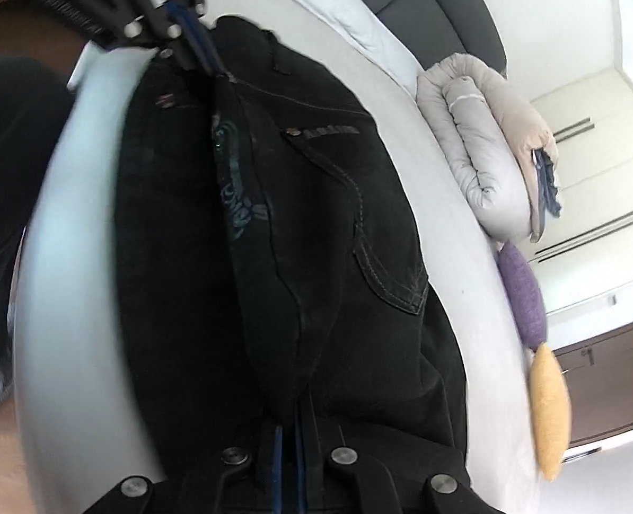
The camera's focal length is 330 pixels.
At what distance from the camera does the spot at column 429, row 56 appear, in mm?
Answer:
1430
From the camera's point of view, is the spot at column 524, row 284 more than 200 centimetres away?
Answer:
no
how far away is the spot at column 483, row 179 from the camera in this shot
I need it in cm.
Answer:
87.3
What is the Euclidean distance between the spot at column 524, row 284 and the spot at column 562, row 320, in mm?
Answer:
2079
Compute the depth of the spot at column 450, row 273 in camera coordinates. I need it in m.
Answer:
0.396
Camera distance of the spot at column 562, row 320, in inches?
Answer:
89.3
